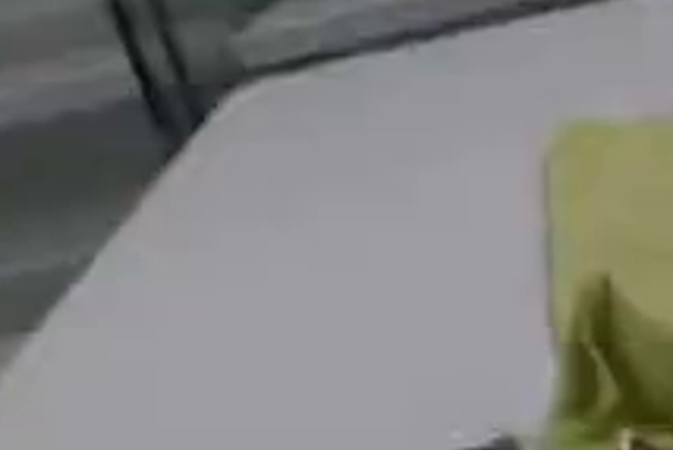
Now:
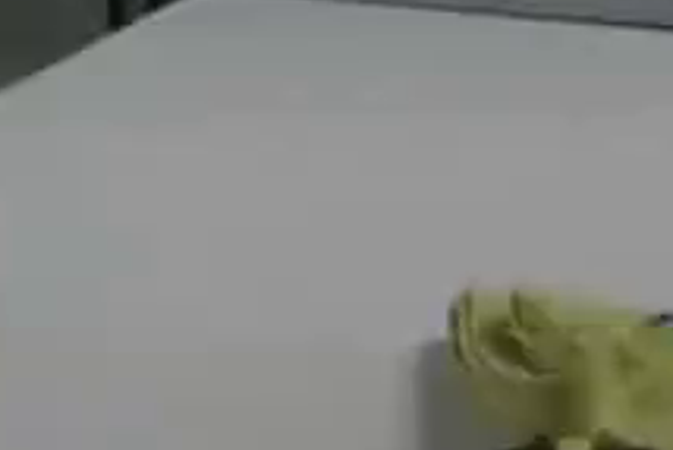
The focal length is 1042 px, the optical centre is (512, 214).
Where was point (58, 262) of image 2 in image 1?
[236, 334]
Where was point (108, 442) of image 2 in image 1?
[329, 440]
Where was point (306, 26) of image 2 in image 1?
[341, 87]
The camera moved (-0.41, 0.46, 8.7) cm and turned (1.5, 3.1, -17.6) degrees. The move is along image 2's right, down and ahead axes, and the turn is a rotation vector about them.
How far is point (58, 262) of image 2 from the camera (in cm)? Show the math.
Same point in image 1: (236, 334)
Lens distortion: small
Without the rotation = (236, 334) rotated by (-1.5, -3.1, 17.6) degrees = (147, 264)
Disparity in x = 147 - 58 = 89 px
Pixels from centre = 147 - 512 = -365 px
Depth = (focal length * move right - pixels from centre * move ahead) / disparity = (1042 * (-0.41) - (-365) * 8.7) / 89 = (-427.22 - (-3175.5)) / 89 = 2748.28 / 89 = 30.9 cm
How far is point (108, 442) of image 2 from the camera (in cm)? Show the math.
Same point in image 1: (329, 440)
Lens distortion: small
Without the rotation = (329, 440) rotated by (-1.5, -3.1, 17.6) degrees = (205, 395)
Disparity in x = 205 - 108 = 97 px
Pixels from centre = 205 - 512 = -307 px
Depth = (focal length * move right - pixels from centre * move ahead) / disparity = (1042 * (-0.41) - (-307) * 8.7) / 97 = (-427.22 - (-2670.9)) / 97 = 2243.68 / 97 = 23.1 cm
